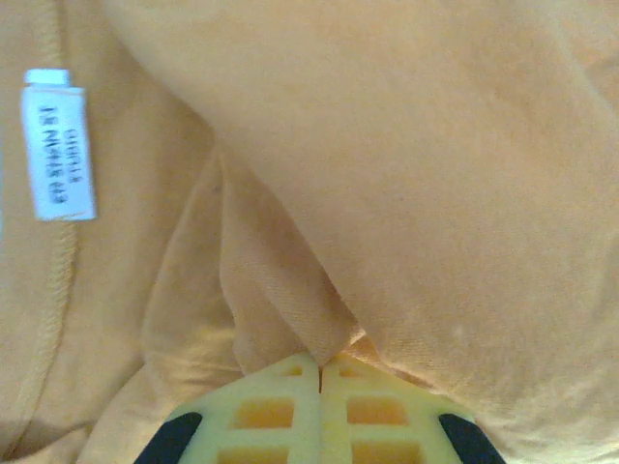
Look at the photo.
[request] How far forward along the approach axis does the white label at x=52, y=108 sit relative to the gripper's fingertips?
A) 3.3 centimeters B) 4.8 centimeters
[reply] B) 4.8 centimeters
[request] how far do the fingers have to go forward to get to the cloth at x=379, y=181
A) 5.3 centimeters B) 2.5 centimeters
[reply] B) 2.5 centimeters
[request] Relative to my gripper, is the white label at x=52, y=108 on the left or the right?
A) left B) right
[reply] A) left
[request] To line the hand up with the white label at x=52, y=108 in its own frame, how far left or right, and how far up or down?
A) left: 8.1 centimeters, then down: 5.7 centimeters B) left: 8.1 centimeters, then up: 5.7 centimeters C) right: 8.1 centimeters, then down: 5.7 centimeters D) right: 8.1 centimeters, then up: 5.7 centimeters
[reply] B) left: 8.1 centimeters, then up: 5.7 centimeters
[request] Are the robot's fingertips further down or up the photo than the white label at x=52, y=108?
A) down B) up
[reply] A) down
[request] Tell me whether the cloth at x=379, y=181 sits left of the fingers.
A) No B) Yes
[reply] A) No
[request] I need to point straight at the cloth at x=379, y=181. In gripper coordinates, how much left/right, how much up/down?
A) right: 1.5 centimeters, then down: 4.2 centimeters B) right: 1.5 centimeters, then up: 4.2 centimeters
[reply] B) right: 1.5 centimeters, then up: 4.2 centimeters
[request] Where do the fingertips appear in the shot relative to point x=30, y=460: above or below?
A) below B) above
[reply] B) above
